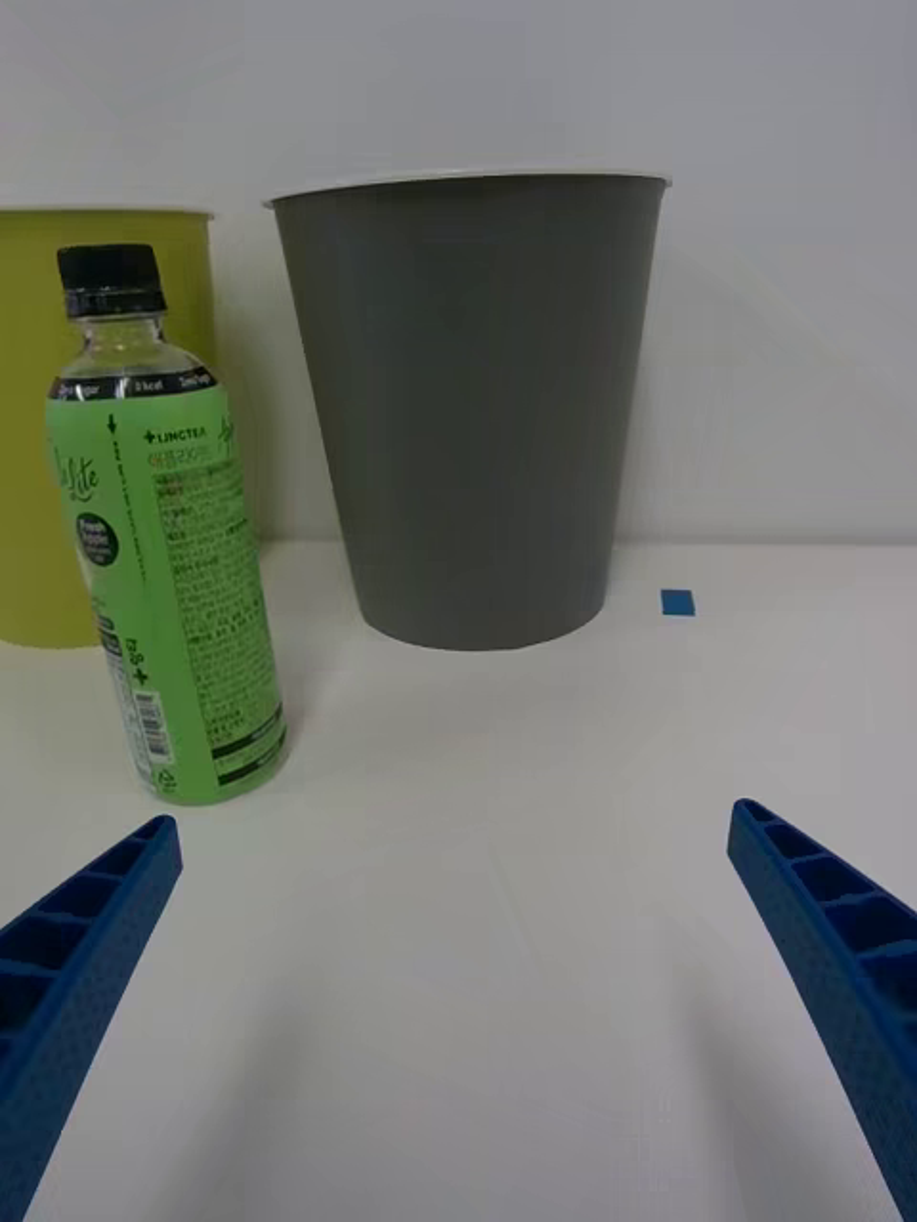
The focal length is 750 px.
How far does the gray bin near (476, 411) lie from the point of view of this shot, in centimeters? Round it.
That's 35 centimeters.

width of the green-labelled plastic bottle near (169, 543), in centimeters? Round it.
Around 6 centimeters across.

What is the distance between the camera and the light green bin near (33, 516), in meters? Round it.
The camera is 0.41 meters from the light green bin near (33, 516).

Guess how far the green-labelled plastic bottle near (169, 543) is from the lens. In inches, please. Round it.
Its depth is about 10 inches.

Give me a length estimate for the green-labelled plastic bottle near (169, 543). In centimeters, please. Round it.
It's 21 centimeters long.

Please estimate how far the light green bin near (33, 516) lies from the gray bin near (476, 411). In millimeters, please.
About 250 millimeters apart.

